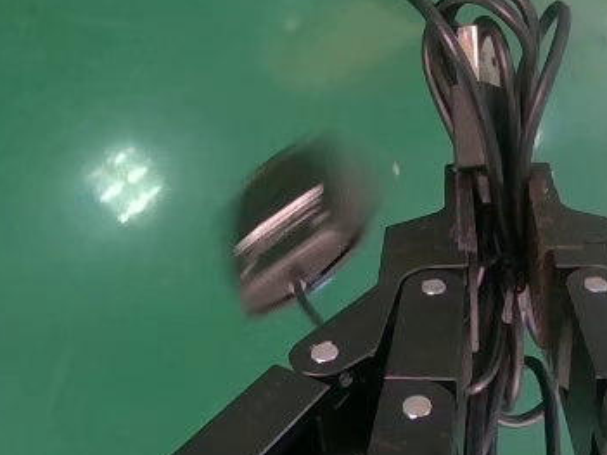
Operator: At what distance from the camera does the spot at pixel (339, 21) appear?
[a] 91.4 centimetres [b] 20.5 centimetres [c] 43.3 centimetres [d] 9.7 centimetres
Robot: [a]
Operator: At what distance from the camera does the spot at pixel (588, 75) appear?
[a] 269.5 centimetres [b] 144.2 centimetres
Robot: [b]
Operator: At what distance from the camera does the spot at pixel (70, 407) appear?
[a] 54.9 centimetres [b] 32.6 centimetres
Robot: [a]
